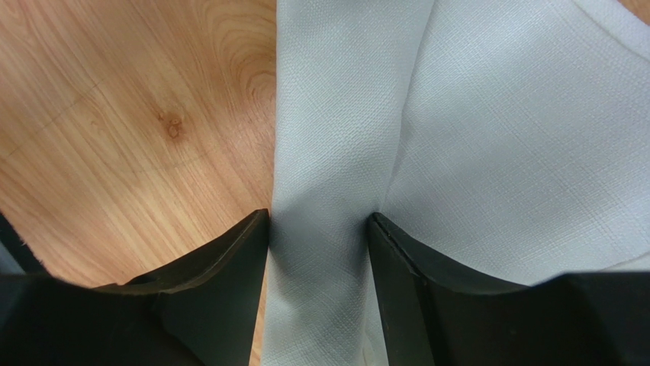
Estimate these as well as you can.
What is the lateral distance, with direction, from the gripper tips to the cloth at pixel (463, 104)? Right by 2.4 inches
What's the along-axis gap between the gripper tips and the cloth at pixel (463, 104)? 1.2 inches
